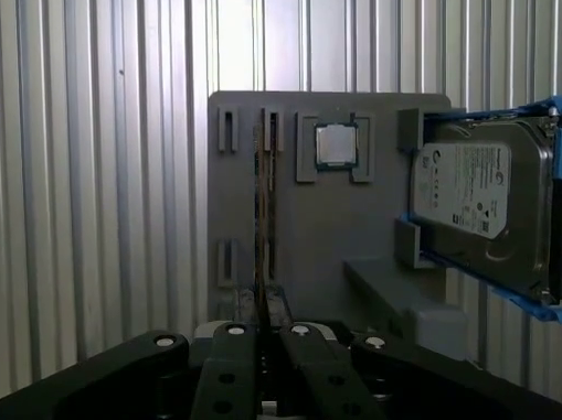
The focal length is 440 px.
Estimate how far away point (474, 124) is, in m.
0.284
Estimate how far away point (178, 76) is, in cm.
36.5
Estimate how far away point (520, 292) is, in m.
0.243
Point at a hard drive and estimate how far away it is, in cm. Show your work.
Pixel: (492, 203)
Opposite edges: (492, 284), (496, 113)
Apparent size = sqrt((496 - 492)^2 + (284 - 113)^2) = 171 px
True size: about 10.5 cm
Distance = focal length * true size / apparent size = 440 * 10.5 / 171 = 27.0 cm
